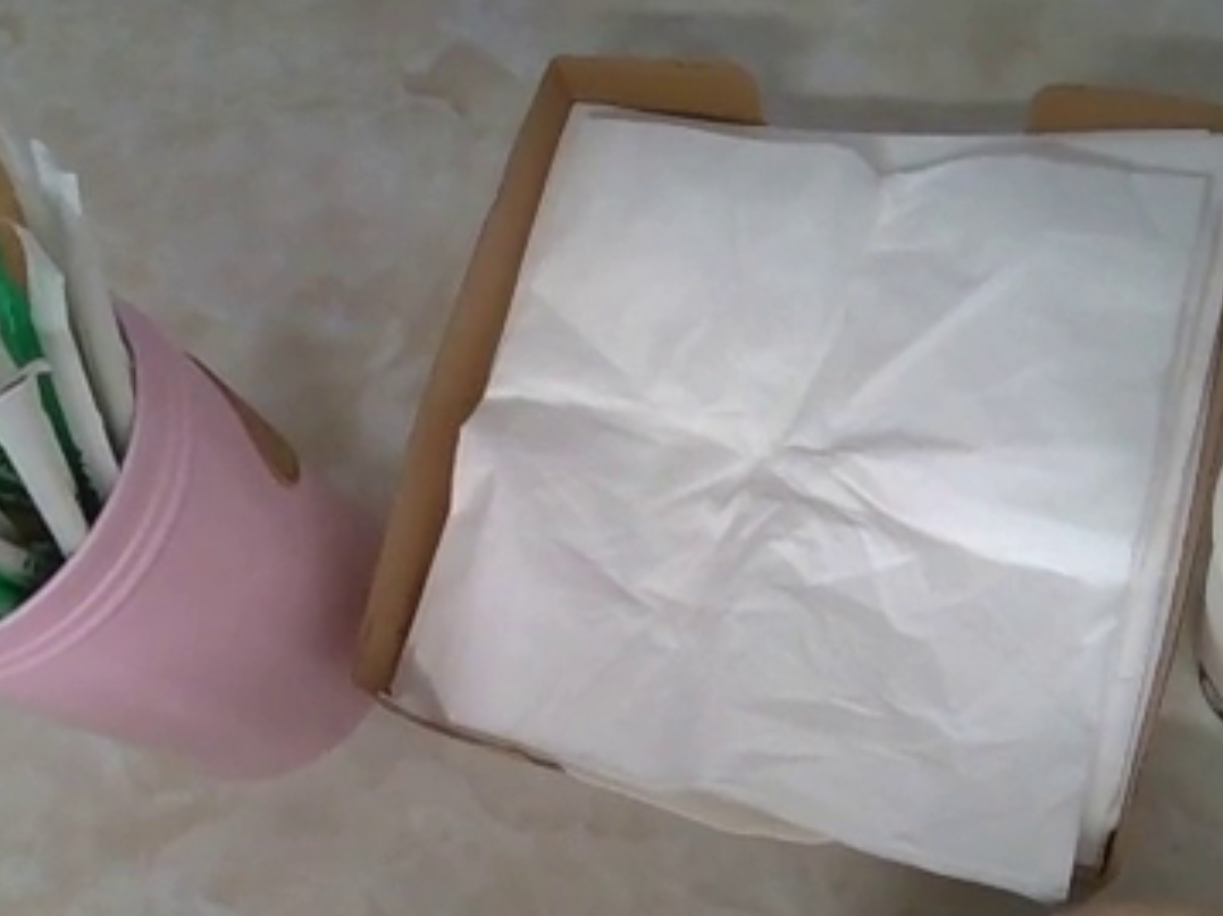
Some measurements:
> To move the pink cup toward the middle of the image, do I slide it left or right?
right
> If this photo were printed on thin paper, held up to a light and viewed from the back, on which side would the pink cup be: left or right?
right
